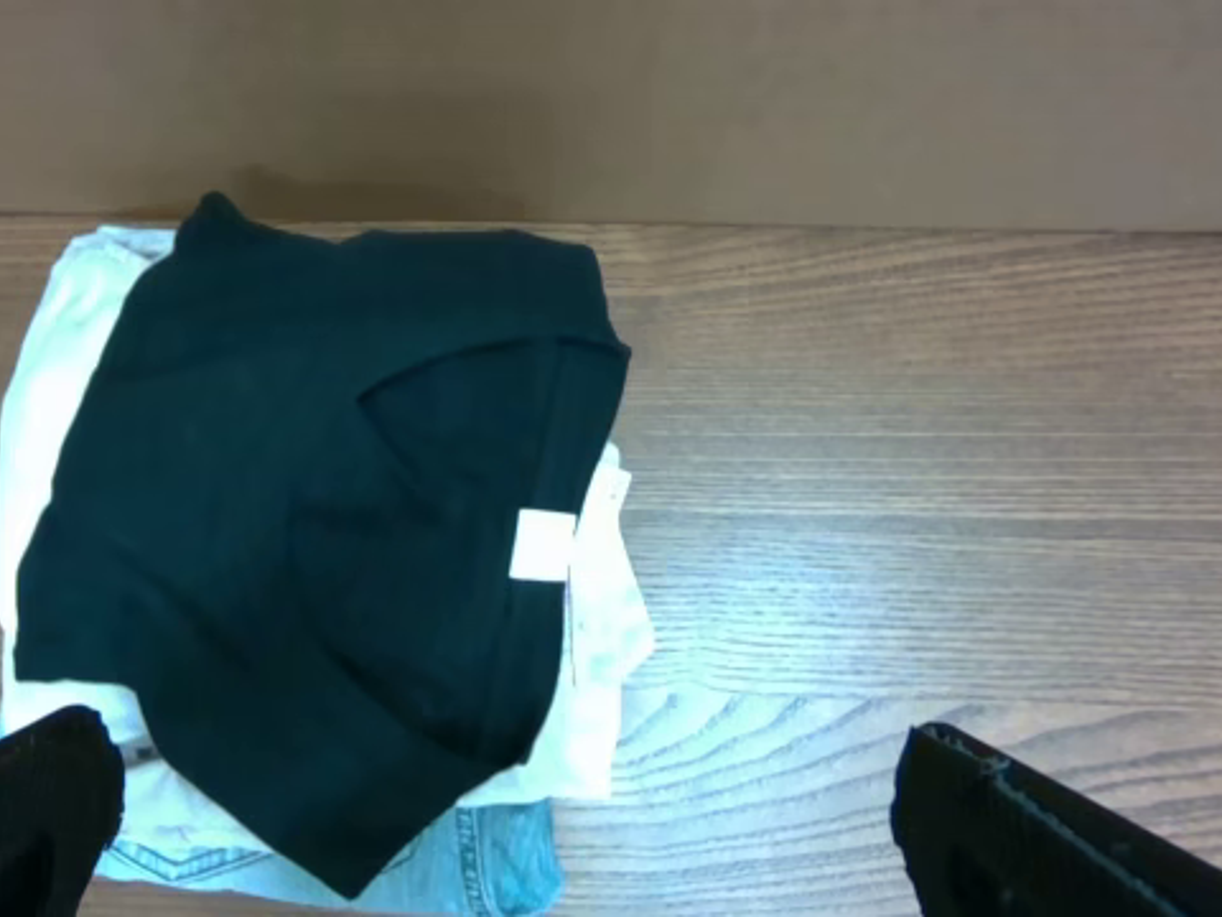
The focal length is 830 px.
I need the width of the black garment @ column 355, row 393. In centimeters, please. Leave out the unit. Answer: 19.7
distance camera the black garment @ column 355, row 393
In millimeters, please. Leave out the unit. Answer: 323
